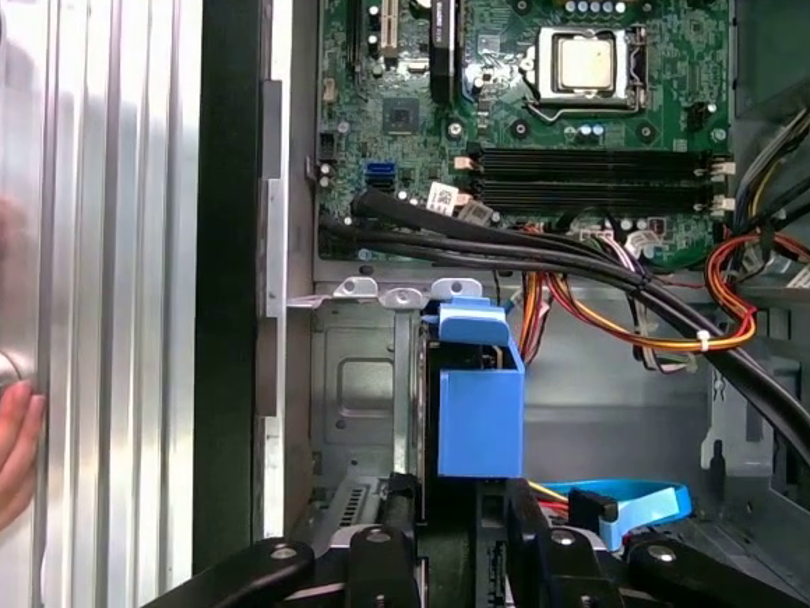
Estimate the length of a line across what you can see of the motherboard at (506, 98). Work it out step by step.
Real size: about 24.4 cm
Opposite edges: (319, 95), (728, 103)
Size in the image = sqrt((728 - 319)^2 + (103 - 95)^2) = 409 px
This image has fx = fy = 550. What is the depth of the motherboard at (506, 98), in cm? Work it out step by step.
Distance from the camera = focal length * real size / size in the image = 550 * 24.4 / 409 = 32.8 cm
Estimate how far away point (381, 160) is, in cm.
32.6
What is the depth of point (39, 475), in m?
0.346
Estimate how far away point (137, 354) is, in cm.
34.6
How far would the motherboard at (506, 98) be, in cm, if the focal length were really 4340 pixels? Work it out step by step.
Distance from the camera = focal length * real size / size in the image = 4340 * 24.4 / 409 = 258.9 cm
